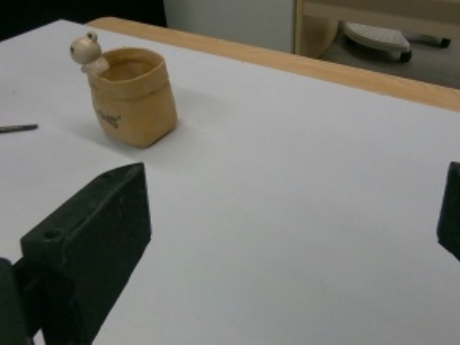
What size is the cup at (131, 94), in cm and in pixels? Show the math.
Actual span ≈ 10.4 cm
Endpoints: (121, 49), (144, 146)
Span in the image = √((144 - 121)² + (146 - 49)²) = 100 px
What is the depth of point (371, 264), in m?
0.243
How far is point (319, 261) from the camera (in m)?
0.246
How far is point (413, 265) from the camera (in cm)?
24.1
